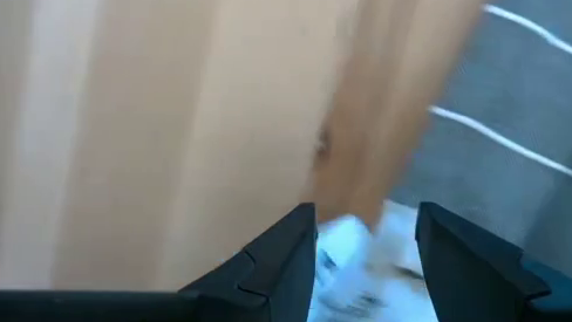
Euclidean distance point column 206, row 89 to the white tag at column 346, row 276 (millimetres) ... 76
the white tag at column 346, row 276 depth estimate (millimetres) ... 121
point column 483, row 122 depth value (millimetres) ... 107
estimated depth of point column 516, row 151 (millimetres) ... 106
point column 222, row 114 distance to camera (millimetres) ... 128
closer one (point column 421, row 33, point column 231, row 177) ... point column 421, row 33
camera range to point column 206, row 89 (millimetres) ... 128
